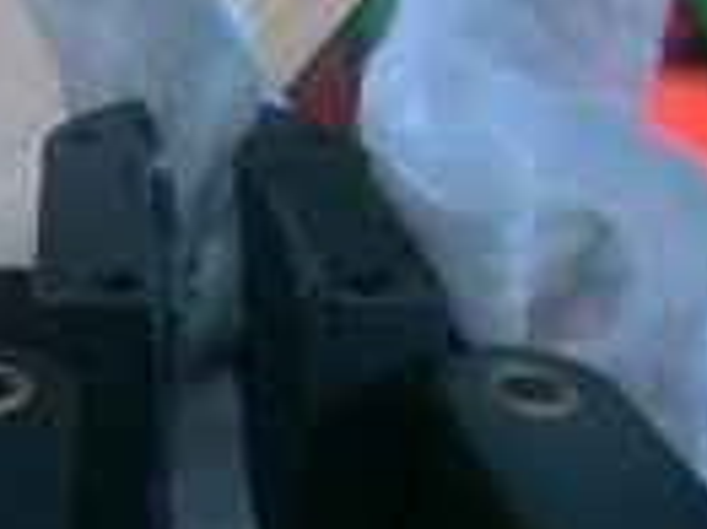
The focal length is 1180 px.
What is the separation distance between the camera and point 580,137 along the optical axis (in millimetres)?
85

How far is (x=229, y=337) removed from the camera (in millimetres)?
98

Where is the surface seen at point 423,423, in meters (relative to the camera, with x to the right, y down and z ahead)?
(0.004, 0.009, 0.074)

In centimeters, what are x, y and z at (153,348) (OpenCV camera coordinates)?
(-1.3, 0.6, 7.7)

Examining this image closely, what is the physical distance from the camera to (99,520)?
0.078 m

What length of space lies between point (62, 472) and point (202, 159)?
0.042 meters

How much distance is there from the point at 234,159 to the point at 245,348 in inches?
0.62

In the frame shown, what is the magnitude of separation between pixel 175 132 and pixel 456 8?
0.028 meters

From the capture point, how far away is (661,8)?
0.085 metres

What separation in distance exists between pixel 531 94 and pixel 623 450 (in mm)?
26

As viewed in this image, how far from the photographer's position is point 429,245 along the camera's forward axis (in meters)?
0.088

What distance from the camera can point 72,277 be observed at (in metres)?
0.078

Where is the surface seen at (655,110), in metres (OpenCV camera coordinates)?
(0.020, -0.011, 0.086)

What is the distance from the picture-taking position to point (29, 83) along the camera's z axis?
0.719 feet

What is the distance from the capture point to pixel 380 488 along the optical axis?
0.081m

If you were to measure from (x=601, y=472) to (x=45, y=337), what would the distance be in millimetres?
34

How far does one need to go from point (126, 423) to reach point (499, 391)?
2.3 centimetres

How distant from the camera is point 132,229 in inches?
3.31
